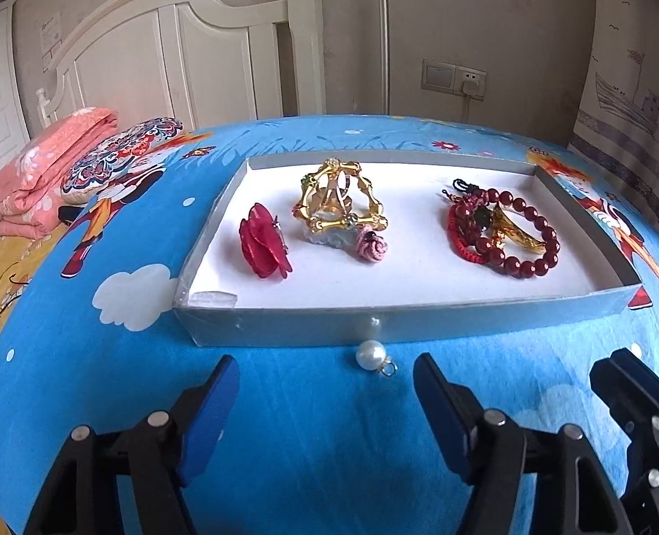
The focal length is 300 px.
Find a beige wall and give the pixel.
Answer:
[495, 12]

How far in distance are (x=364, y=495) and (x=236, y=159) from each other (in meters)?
0.35

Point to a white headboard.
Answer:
(174, 50)

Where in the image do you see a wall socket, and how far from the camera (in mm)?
(453, 77), 626 mm

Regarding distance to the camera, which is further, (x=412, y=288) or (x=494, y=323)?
(x=412, y=288)

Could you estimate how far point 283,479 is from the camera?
0.10 metres

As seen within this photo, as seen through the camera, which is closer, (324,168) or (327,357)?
(327,357)

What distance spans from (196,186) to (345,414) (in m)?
0.27

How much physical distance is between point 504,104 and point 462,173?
642 millimetres

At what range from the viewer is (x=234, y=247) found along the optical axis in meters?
0.20

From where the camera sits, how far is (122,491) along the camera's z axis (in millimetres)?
81

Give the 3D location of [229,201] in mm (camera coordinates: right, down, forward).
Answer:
(-72, -49, 202)

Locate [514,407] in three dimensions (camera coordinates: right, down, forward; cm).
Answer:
(8.9, 6.5, 10.9)

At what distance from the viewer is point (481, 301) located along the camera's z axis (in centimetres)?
11.9

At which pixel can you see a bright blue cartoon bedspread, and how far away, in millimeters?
[328, 448], 105 millimeters

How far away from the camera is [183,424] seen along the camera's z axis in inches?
2.61

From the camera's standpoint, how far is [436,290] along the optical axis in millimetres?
164

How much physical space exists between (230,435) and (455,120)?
867 mm

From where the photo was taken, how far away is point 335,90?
734 millimetres

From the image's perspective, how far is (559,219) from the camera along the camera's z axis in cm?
21.2
